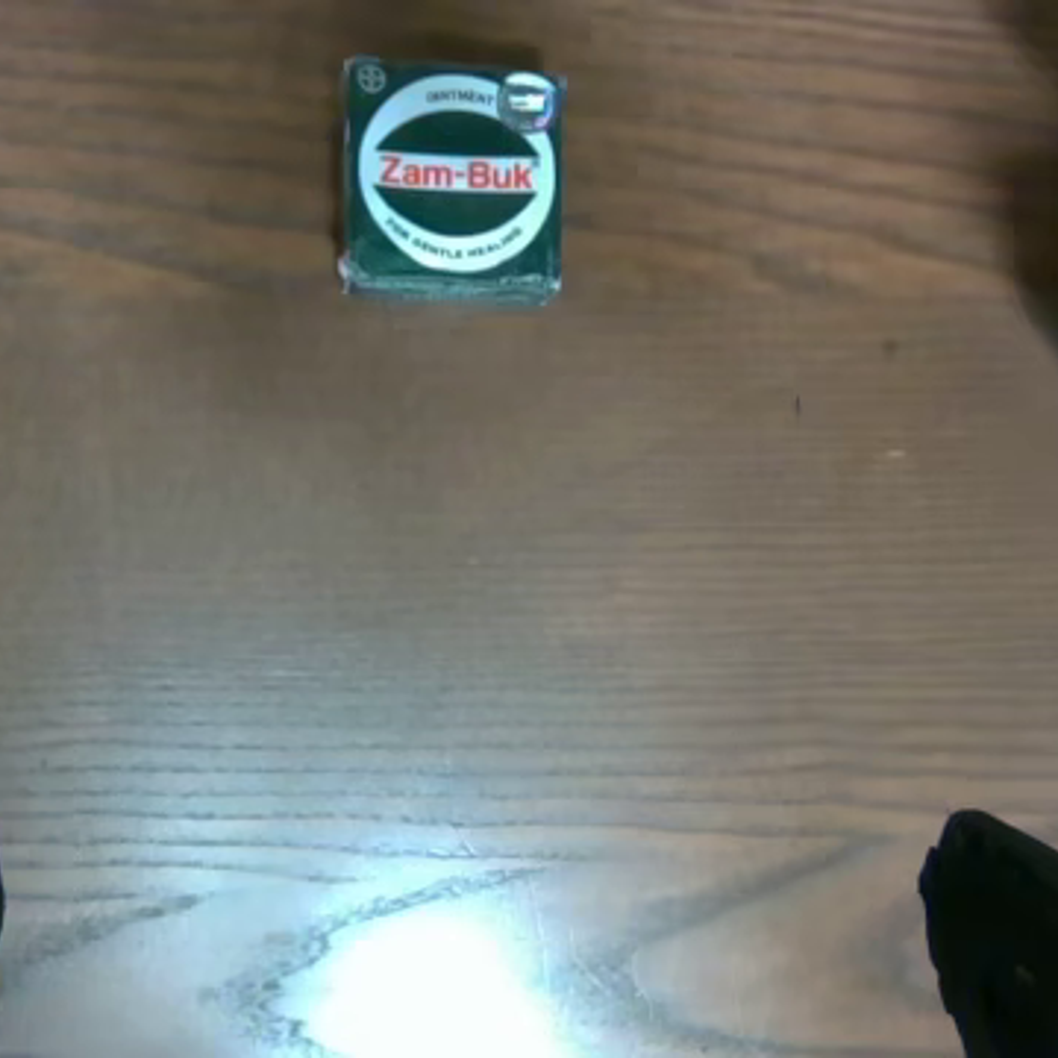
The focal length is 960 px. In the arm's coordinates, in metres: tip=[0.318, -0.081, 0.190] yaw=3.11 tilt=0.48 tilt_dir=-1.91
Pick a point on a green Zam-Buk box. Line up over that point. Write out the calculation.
Green Zam-Buk box: pixel (454, 127)
Going straight down, the gripper lands at: (353, 640)
Offset right in the picture ≈ 0.025 m
Offset up in the picture ≈ 0.148 m
Picture right, in the arm's axes = (cos(yaw), sin(yaw)) = (cos(3.11), sin(3.11)) = (-1.000, 0.032)
Picture up, in the arm's axes = (-sin(yaw), cos(yaw)) = (-0.032, -1.000)
Move = offset right × picture right + offset up × picture up = 0.025 × (-1.000, 0.032) + 0.148 × (-0.032, -1.000) = (-0.030, -0.147) m
Goal = tip + move = (0.318, -0.081) + (-0.030, -0.147) = (0.288, -0.228) m
Distance to move = √((-0.030)² + (-0.147)²) = 0.150 m
Lined up already (within 0.02 m)? 0.150 ≥ 0.02, so no
